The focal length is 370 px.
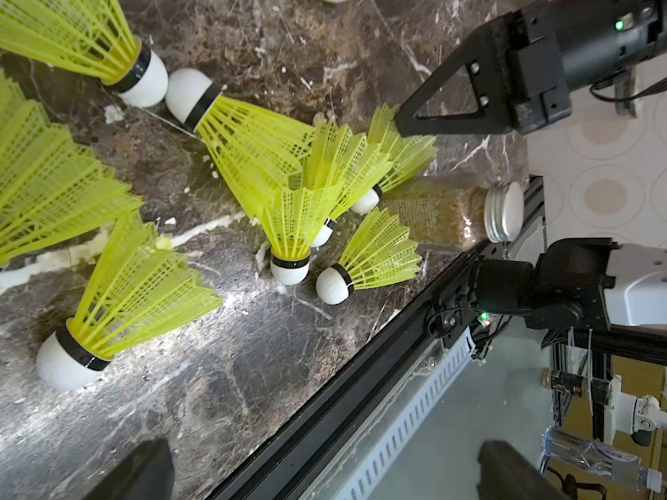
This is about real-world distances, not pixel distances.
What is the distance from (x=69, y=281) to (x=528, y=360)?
2.358 ft

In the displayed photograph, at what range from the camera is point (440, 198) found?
28.6 centimetres

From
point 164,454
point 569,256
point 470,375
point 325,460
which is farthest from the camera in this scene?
point 470,375

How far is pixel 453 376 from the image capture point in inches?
18.29

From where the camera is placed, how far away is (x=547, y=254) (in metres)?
0.42

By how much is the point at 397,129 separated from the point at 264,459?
0.25 m

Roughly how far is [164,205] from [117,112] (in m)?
0.05

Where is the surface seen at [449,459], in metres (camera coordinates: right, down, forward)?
(0.146, 0.250, 0.474)

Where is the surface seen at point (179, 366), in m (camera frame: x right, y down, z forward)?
(-0.092, 0.065, 0.216)

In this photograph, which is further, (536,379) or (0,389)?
(536,379)

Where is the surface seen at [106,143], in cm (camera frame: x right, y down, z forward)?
(-11.5, -5.0, 18.2)

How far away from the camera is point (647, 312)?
1.176ft

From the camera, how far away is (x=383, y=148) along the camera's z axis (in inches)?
11.79

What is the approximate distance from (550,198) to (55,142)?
76.3cm

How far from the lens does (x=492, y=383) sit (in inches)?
22.10

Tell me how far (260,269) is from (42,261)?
12.2 cm

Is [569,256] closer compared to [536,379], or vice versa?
[569,256]

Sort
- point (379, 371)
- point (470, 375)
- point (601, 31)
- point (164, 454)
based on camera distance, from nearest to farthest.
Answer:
1. point (164, 454)
2. point (601, 31)
3. point (379, 371)
4. point (470, 375)

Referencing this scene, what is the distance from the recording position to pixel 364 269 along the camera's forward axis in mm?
285

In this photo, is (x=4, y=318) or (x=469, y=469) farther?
(x=469, y=469)

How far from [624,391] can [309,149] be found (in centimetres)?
152.4

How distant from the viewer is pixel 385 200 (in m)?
0.32

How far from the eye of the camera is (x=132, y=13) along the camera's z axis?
7.37 inches
